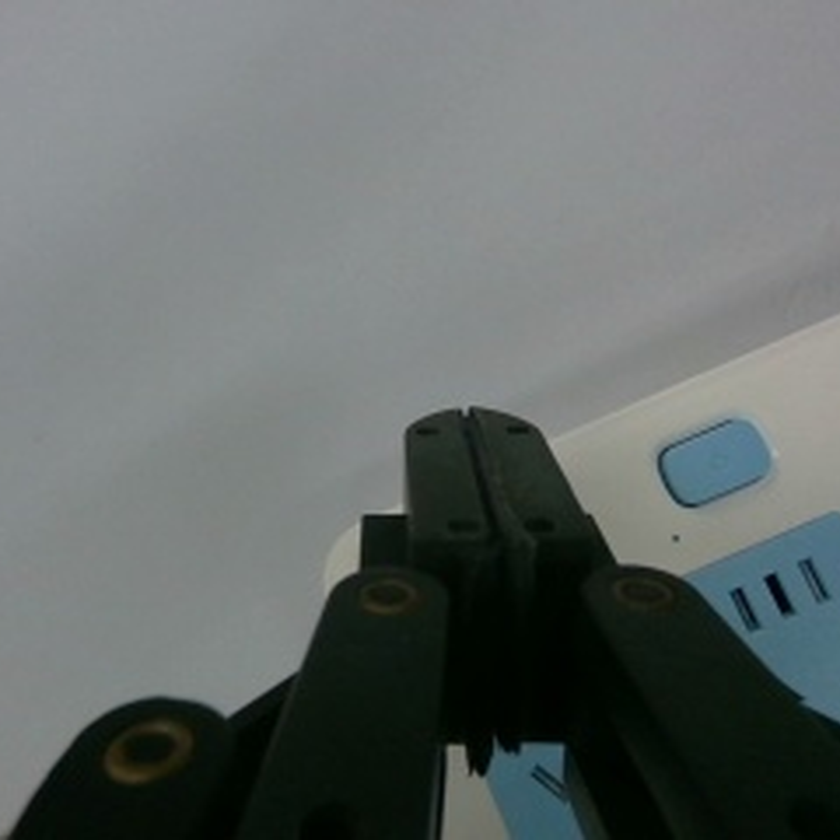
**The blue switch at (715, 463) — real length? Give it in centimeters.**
1.8 cm.

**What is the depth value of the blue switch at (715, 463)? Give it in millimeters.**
134 mm.

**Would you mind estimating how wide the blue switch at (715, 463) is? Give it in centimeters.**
About 1.1 cm across.

